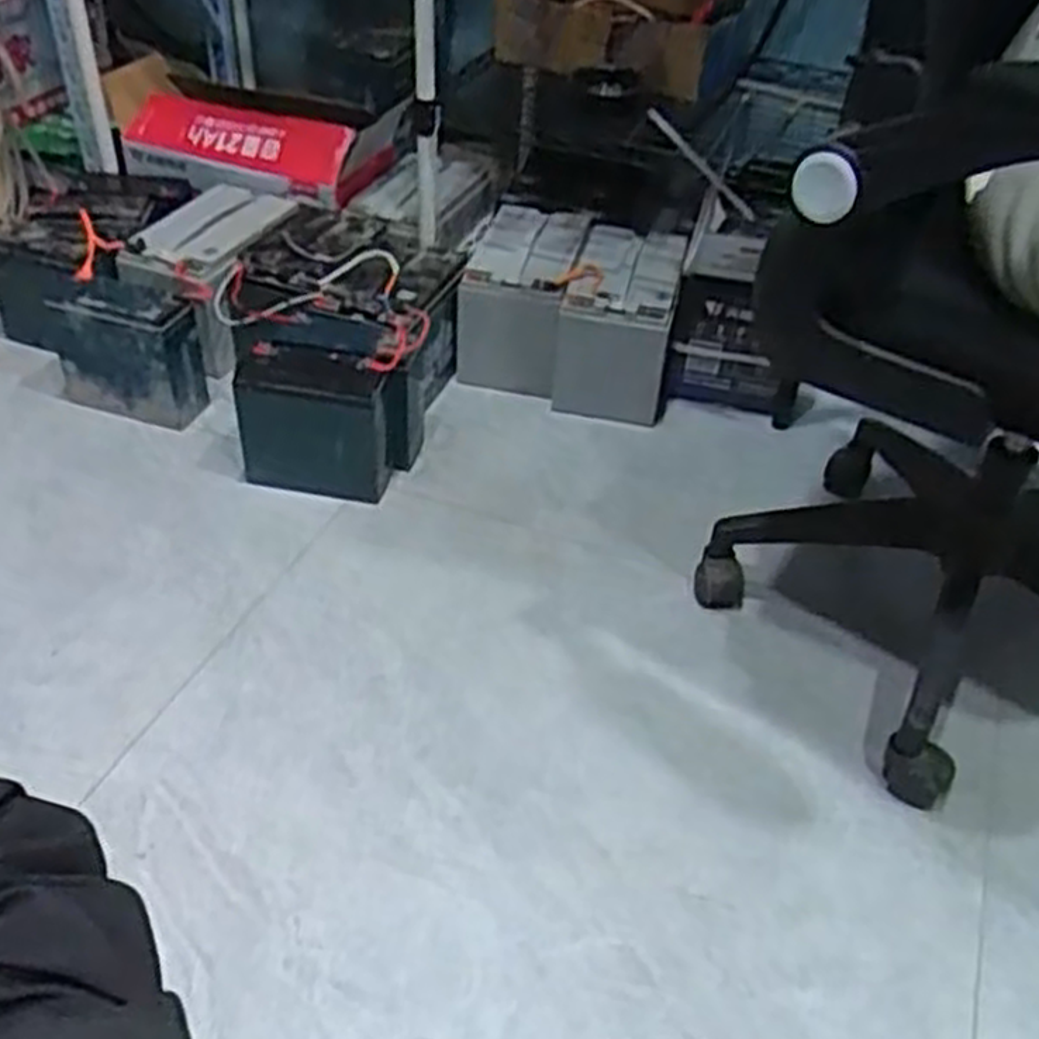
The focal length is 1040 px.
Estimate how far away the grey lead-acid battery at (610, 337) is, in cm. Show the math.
Endpoints: (627, 229), (596, 419)
Actual size ≈ 28.2 cm
Size in the image = √((627 - 596)² + (419 - 229)²) = 193 px
Distance from the camera = focal length × actual size / size in the image = 1040 × 28.2 / 193 = 152.0 cm
